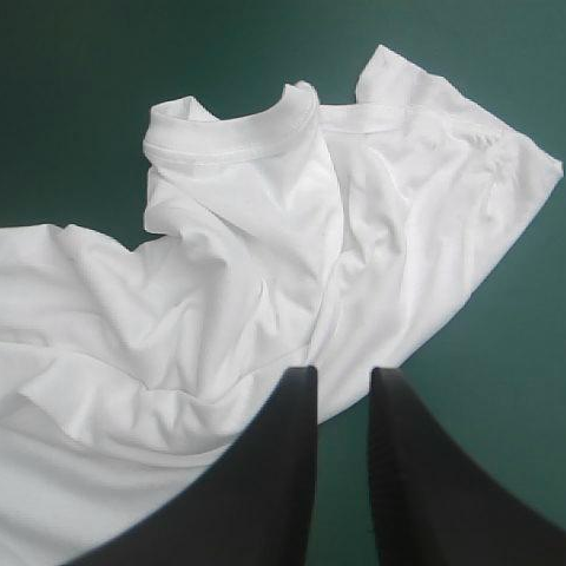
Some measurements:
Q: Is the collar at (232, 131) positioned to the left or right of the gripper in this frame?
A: Left, as far as I can tell.
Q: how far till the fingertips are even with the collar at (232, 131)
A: Around 268 mm to go.
